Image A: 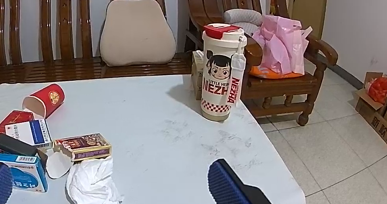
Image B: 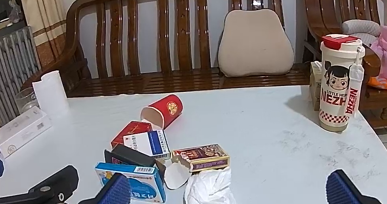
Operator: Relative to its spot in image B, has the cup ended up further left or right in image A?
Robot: Left.
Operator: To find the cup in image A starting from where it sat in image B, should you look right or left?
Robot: Left.
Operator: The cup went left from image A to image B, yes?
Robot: No.
